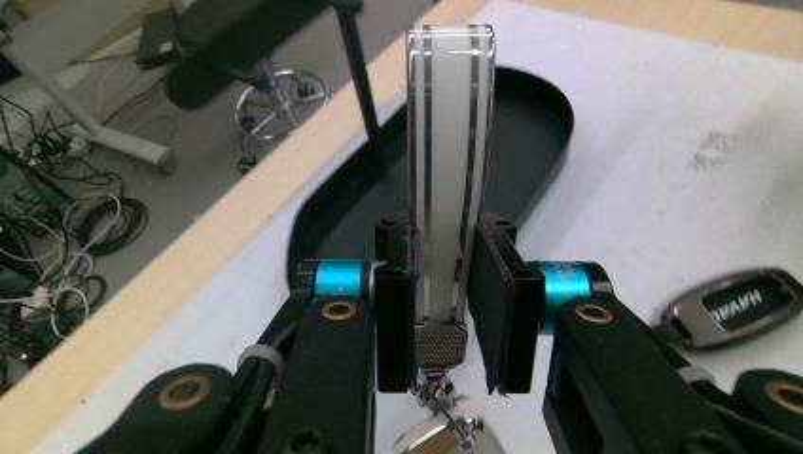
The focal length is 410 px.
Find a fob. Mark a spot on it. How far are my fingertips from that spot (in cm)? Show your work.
Where the fingertips would meet: at (436, 254), depth ≈ 11.4 cm
Fob: at (737, 307), depth ≈ 26.1 cm
Forward = object depth − fingertip depth = 26.1 − 11.4 = 14.7 cm
Right of the fingertips ≈ 20.5 cm
Down from the fingertips ≈ 4.4 cm
Total distance = √(forward² + right² + down²) = √(14.7² + 20.5² + 4.4²) = 25.6 cm
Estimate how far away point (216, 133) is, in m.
1.46
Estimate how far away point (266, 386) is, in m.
0.06
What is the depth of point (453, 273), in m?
0.10
